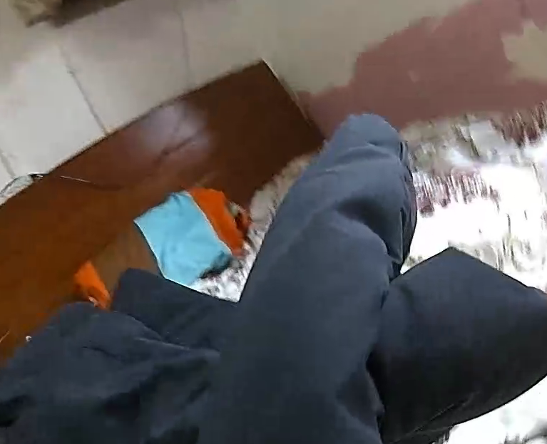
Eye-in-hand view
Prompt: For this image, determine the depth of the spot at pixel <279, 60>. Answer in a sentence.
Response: The z-distance from the camera to the spot at pixel <279, 60> is 1.64 metres.

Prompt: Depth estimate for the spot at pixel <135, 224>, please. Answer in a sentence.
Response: In camera coordinates, the spot at pixel <135, 224> has a depth of 1.19 metres.

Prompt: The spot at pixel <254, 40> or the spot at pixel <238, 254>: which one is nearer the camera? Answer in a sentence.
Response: Of the spot at pixel <254, 40> and the spot at pixel <238, 254>, the shallower in depth is the spot at pixel <238, 254>.

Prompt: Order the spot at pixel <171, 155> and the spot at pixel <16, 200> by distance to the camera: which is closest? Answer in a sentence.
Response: Between the spot at pixel <16, 200> and the spot at pixel <171, 155>, the nearer to the camera turns out to be the spot at pixel <16, 200>.

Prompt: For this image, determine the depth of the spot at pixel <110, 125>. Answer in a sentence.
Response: The estimated depth of the spot at pixel <110, 125> from the camera is 1.37 metres.

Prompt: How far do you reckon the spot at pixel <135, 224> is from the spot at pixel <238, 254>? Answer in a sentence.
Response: The segment joining the spot at pixel <135, 224> and the spot at pixel <238, 254> has a length of 0.31 metres.

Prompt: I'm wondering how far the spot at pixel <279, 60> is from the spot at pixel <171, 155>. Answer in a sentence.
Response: The distance separating the spot at pixel <171, 155> and the spot at pixel <279, 60> is roughly 0.59 metres.

